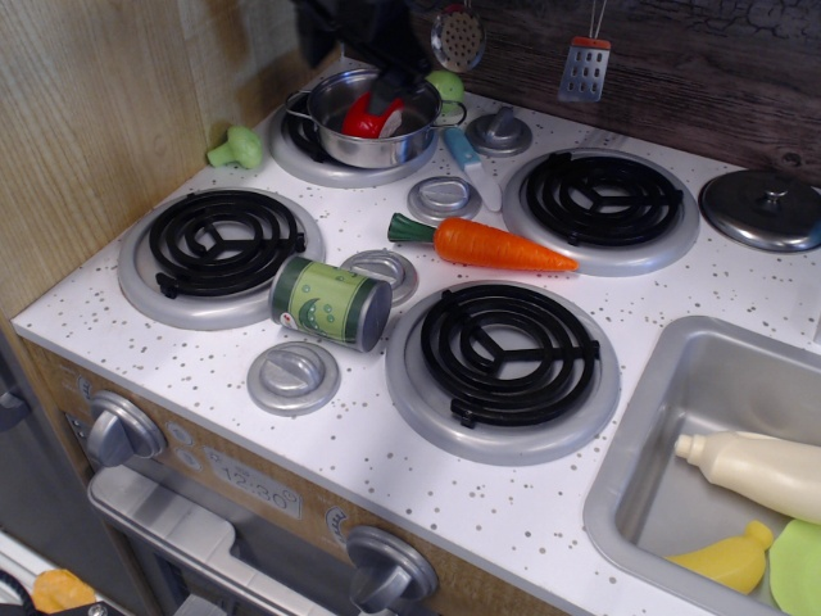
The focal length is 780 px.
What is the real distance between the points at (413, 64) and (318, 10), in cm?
7.1
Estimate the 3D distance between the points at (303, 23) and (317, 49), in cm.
2.6
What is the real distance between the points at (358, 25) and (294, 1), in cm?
6.1
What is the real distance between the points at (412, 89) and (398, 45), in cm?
2.9
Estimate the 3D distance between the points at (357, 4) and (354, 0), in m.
0.003
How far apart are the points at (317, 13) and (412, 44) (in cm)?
6.4
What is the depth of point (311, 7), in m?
0.485
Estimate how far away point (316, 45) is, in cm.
50.9
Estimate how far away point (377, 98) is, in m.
0.505
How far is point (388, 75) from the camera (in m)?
0.482
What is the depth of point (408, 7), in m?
0.482
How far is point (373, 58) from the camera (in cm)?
49.0
